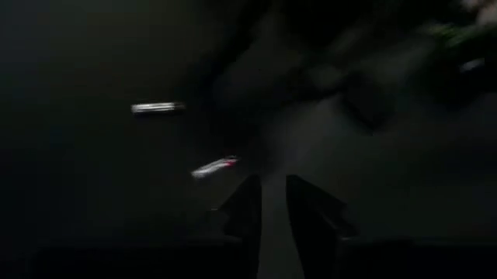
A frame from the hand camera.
Suppose a haze effect is added that grows stronger toward the top of the picture; which of the silver battery at pixel (158, 108) or the red-tipped battery at pixel (213, 167) looks hazier?
Options: the red-tipped battery | the silver battery
Answer:
the silver battery
Which of the image's two halves, left or right, should you print if you want the silver battery at pixel (158, 108) out of the print?
Options: left | right
Answer:
right
To push the silver battery at pixel (158, 108) off the nearer of the photo's left and right edges, which side of it do I poke, left or right?
Options: left | right
Answer:
right
